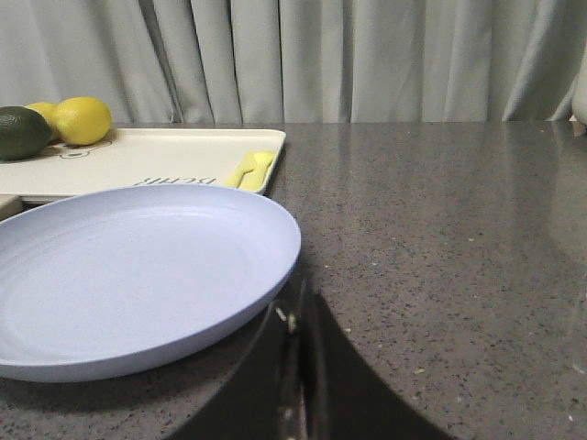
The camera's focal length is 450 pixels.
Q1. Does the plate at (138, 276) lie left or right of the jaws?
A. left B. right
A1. A

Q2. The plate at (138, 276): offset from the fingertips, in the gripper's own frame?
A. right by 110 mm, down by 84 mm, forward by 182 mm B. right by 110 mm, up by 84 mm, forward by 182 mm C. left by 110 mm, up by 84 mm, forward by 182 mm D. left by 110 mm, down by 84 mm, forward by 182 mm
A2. D

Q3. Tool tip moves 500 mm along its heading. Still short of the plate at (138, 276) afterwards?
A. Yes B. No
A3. B

